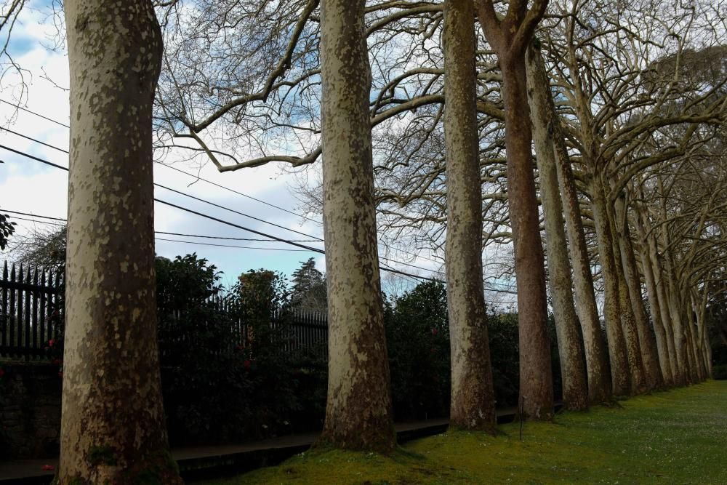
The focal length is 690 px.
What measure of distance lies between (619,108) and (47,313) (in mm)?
18245

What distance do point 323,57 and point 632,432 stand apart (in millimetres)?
9276

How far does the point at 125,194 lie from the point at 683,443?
10.4 m

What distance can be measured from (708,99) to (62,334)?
19323mm

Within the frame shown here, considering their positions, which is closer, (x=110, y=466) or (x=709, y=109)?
(x=110, y=466)

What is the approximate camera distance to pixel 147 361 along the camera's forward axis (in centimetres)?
468

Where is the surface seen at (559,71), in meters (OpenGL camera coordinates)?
(6.42, 5.59, -22.50)

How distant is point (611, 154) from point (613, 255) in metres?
3.35

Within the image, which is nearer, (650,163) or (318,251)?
(650,163)

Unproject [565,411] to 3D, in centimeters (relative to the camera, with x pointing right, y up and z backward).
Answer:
(460, -386, -1566)

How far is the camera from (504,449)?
919 cm

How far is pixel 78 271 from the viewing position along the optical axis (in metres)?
4.65

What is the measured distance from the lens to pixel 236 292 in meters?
11.7

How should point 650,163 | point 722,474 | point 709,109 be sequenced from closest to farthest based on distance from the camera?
point 722,474
point 709,109
point 650,163

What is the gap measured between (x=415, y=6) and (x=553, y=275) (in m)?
7.29

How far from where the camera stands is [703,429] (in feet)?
44.7

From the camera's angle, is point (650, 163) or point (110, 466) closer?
point (110, 466)

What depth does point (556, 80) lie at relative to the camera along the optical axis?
22594 mm

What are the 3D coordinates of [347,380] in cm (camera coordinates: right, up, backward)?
(-17, -141, -701)

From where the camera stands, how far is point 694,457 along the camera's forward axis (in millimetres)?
9727

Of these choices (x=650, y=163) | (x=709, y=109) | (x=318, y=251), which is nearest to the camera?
(x=709, y=109)

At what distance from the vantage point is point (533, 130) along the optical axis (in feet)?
59.2

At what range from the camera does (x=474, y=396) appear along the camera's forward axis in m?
10.0
